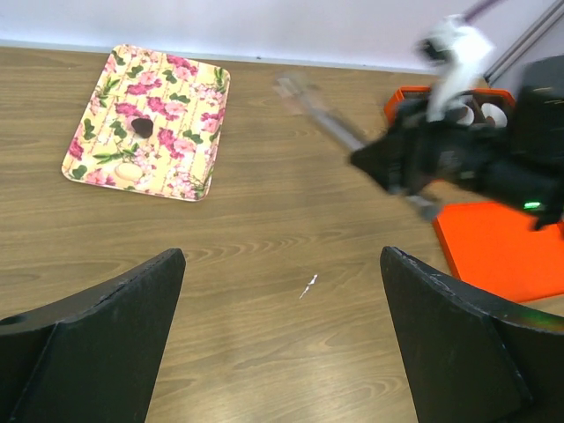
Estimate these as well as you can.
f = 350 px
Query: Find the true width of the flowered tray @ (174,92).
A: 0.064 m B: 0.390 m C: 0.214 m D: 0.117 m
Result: C
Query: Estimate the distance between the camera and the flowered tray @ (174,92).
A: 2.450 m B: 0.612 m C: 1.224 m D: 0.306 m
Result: B
